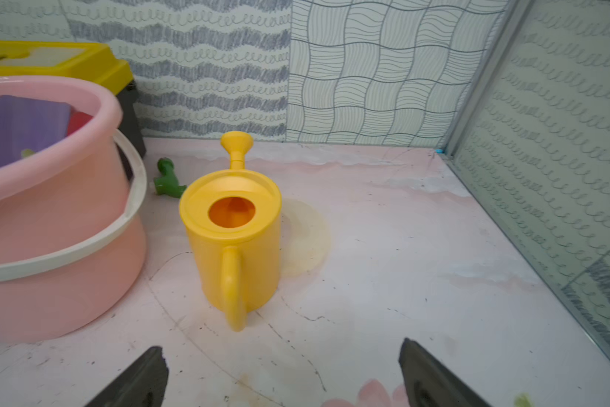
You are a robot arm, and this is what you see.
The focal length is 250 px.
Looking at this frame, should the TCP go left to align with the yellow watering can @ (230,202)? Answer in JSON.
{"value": true}
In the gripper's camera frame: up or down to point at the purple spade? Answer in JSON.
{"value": "up"}
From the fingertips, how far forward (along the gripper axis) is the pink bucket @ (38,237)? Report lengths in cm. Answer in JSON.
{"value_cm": 8.6}
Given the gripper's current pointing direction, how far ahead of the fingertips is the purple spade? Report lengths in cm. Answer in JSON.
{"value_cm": 20.4}
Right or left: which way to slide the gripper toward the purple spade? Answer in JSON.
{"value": "left"}
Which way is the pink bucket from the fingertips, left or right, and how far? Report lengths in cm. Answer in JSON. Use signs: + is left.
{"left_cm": 17.2}
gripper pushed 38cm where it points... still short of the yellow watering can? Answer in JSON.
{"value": false}
